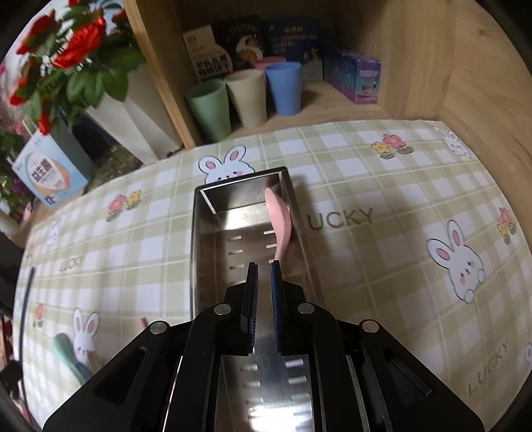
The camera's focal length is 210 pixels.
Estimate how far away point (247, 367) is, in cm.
13.9
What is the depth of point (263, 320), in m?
0.161
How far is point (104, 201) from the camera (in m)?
0.299
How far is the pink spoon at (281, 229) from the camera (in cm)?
18.3
